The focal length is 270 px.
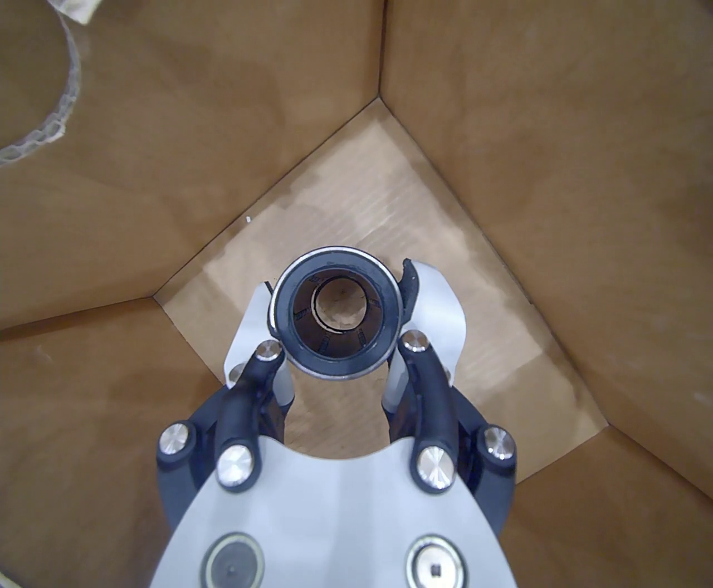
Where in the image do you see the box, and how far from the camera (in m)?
(501, 139), 0.099 m

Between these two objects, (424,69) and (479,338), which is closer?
(424,69)

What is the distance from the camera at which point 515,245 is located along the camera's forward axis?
14.4 cm

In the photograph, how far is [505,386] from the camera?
181mm

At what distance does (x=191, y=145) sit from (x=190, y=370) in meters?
0.15

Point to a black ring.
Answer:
(385, 334)

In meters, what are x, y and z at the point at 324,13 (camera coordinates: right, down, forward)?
(-0.007, -0.093, 0.085)

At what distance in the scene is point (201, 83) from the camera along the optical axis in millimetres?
80

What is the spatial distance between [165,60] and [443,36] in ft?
0.29

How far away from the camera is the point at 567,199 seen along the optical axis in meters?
0.09

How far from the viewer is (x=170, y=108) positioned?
8.0 cm

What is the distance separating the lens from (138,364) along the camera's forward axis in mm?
155

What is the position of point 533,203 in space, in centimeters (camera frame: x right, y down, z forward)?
(8.0, -3.3, 10.7)

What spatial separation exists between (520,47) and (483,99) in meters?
0.03

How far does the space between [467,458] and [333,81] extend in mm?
159

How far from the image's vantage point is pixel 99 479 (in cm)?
10.5

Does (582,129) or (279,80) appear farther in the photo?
(279,80)

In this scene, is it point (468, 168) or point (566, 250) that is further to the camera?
point (468, 168)

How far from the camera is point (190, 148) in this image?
0.10 metres
